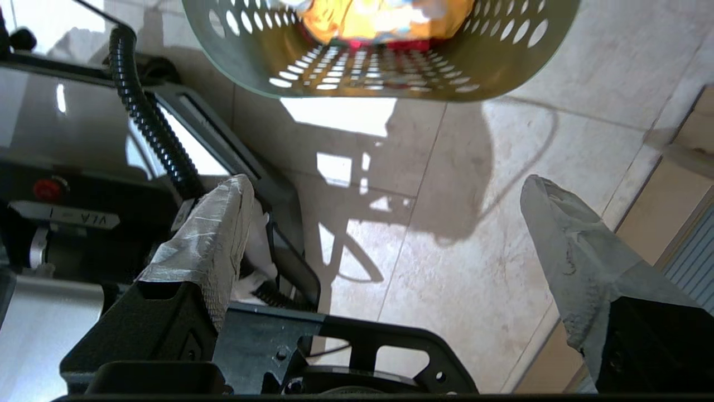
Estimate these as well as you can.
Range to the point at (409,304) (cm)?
73.1 cm.
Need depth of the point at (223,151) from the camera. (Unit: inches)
16.1 in.
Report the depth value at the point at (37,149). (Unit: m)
0.375 m.
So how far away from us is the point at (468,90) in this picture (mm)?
296 mm.
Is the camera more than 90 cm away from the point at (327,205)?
No.
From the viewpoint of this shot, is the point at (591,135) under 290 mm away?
No.
